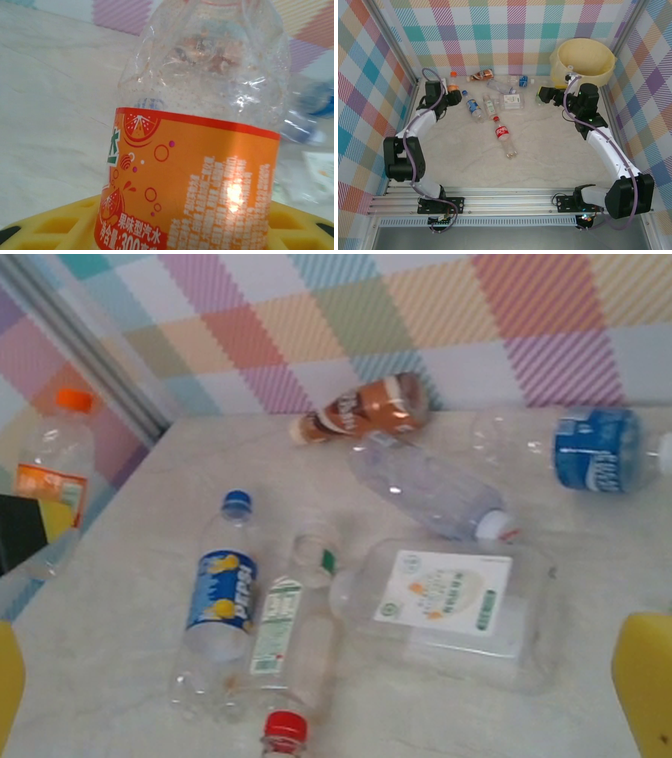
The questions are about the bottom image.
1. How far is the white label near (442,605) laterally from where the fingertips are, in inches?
Right: 3.5 inches
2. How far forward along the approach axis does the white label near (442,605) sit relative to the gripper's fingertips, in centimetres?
23.8 centimetres
